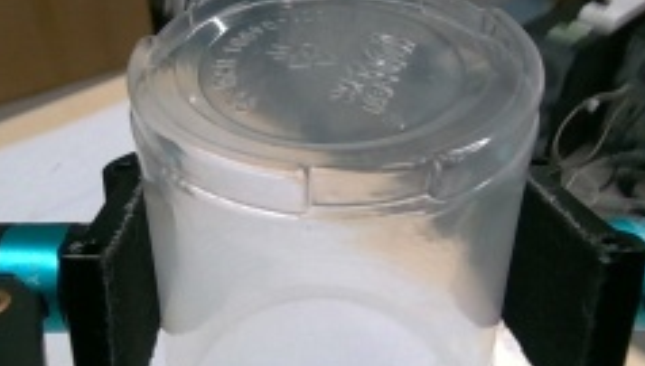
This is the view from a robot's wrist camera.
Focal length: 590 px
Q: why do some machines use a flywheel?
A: a flywheel stores rotational energy, which helps keep the machine's speed steady.
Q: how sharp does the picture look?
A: a bit soft and low-res
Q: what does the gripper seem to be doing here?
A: gripping an upside-down clear plastic cup
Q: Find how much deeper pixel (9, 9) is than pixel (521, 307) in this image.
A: Around 1.611 meters.
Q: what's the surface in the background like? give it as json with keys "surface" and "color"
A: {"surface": "flat tabletop-like surface", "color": "whitish"}
